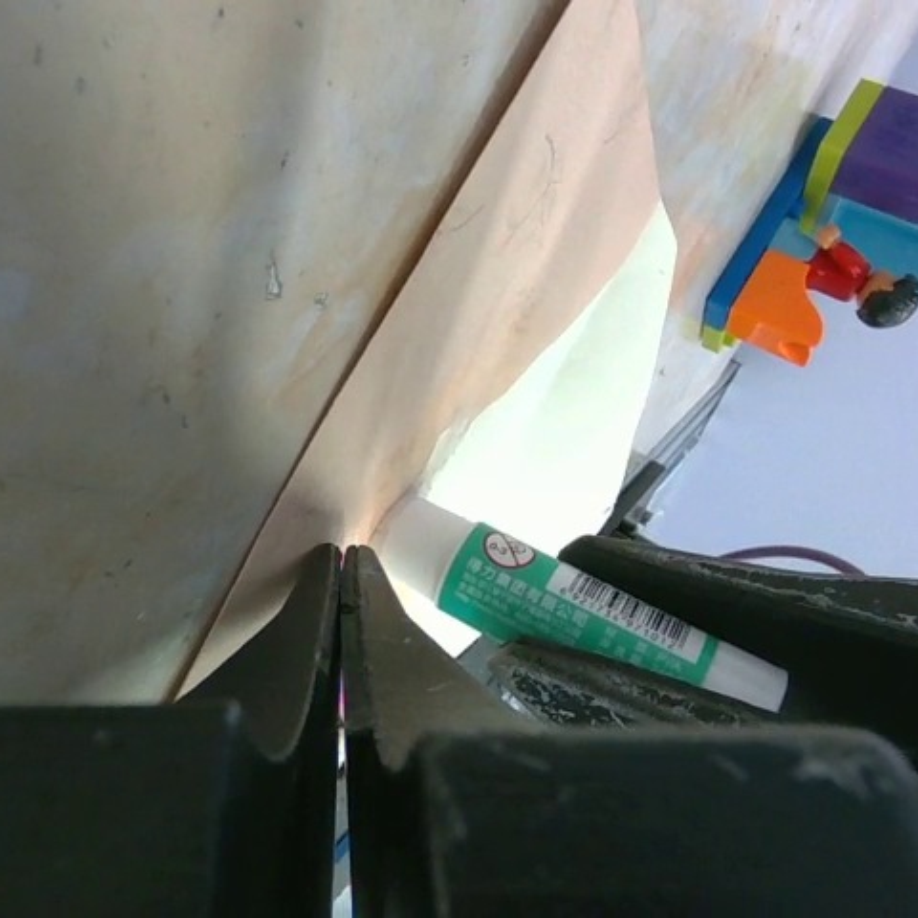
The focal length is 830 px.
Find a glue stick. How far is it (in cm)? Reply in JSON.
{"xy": [505, 588], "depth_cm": 15.2}
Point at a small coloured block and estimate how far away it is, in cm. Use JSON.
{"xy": [917, 134], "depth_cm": 31.9}
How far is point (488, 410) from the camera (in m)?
0.184
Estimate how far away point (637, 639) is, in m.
0.142
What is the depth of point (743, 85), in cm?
22.2
